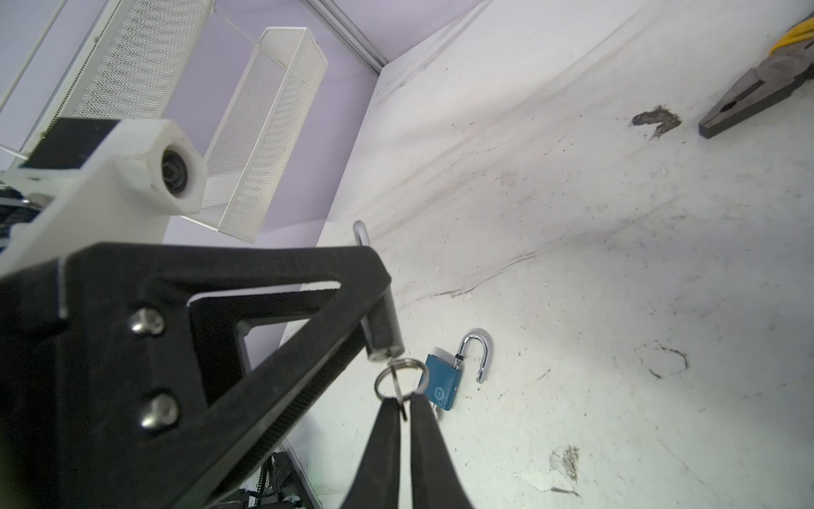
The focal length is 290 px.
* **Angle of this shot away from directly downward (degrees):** 50
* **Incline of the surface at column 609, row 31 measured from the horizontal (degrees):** 0
